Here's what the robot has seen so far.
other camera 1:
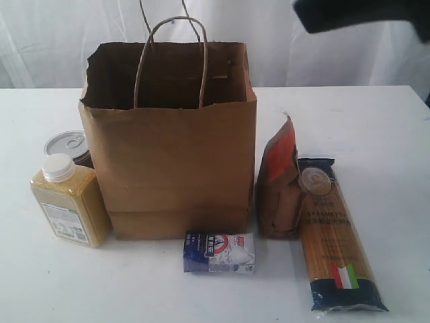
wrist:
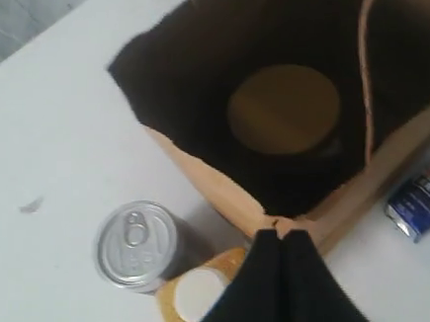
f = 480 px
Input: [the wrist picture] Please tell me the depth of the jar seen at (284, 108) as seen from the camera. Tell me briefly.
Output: Looks like 0.394 m.
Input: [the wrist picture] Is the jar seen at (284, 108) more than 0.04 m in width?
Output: yes
